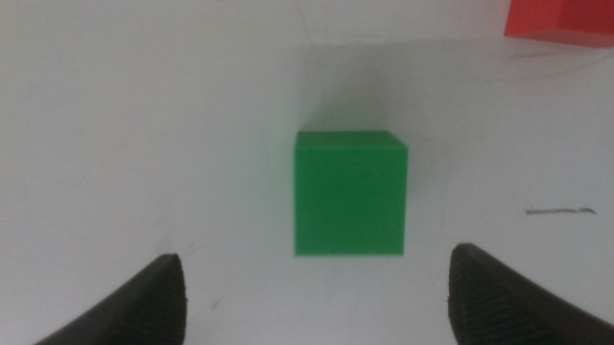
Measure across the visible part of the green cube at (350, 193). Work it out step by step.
True span ≈ 4.8 cm
Opposite edges: (294, 193), (406, 193)
Apparent span = 406 − 294 = 112 px
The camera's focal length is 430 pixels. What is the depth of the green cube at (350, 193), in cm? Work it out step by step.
Depth = focal length × true span / apparent span = 430 × 4.8 / 112 = 18.4 cm
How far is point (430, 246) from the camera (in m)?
0.245
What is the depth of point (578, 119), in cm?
23.3
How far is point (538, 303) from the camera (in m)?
0.085
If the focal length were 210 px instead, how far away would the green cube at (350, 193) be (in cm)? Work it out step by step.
Depth = focal length × true span / apparent span = 210 × 4.8 / 112 = 9.0 cm
